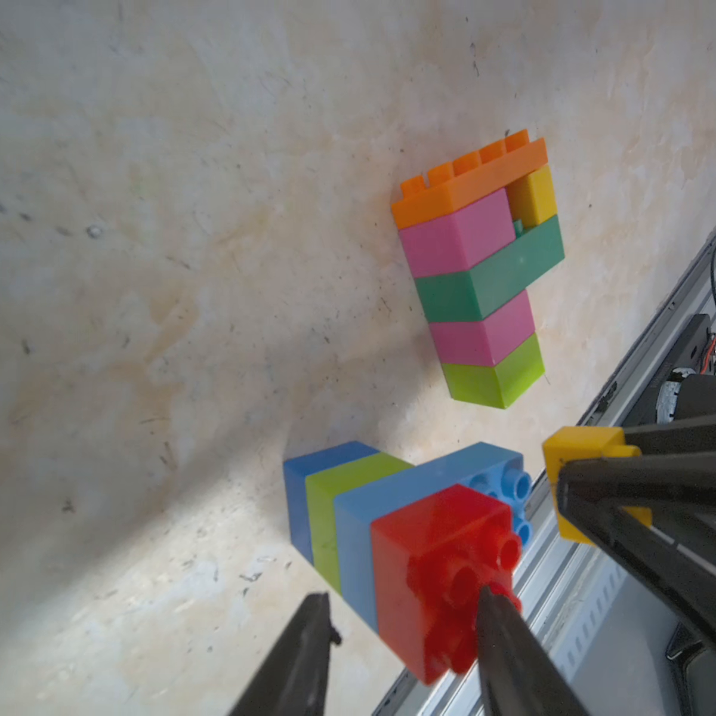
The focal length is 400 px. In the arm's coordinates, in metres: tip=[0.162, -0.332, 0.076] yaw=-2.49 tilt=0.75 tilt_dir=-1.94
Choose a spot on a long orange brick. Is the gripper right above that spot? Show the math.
Long orange brick: at (484, 170)
Spot straight below the gripper: (393, 606)
Offset right in the picture ≈ 0.062 m
Offset up in the picture ≈ 0.114 m
Picture right, in the arm's axes = (cos(yaw), sin(yaw)) = (cos(-2.49), sin(-2.49)) = (-0.795, -0.606)
Picture up, in the arm's axes = (-sin(yaw), cos(yaw)) = (0.606, -0.795)
Move = offset right × picture right + offset up × picture up = 0.062 × (-0.795, -0.606) + 0.114 × (0.606, -0.795) = (0.020, -0.128) m
Target = tip + move = (0.162, -0.332) + (0.020, -0.128) = (0.182, -0.460) m
Length of the move = √(0.020² + (-0.128)²) = 0.130 m
Lined up (within 0.02 m)? 0.130 ≥ 0.02, so no
